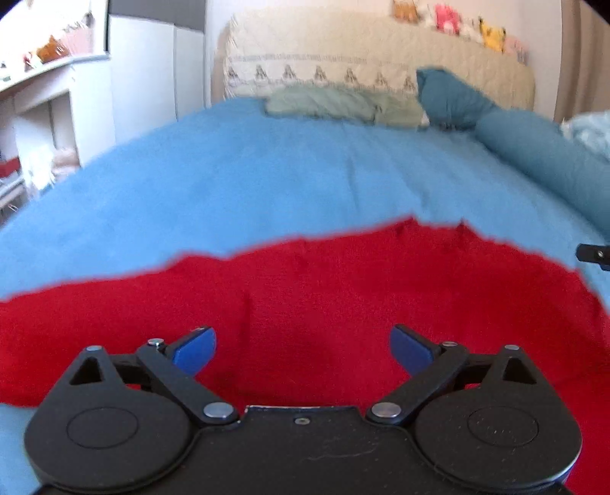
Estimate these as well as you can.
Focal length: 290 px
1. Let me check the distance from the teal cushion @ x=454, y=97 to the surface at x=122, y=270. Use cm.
Best guess: 147.9 cm.
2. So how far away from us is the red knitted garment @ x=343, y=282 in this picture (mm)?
232 mm or so.
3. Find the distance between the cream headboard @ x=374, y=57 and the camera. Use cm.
113.7 cm from the camera.
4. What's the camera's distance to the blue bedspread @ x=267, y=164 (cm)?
Somewhere near 47.4 cm.
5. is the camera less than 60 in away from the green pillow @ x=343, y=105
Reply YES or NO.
YES
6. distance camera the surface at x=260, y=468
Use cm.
The depth is 4.4 cm.
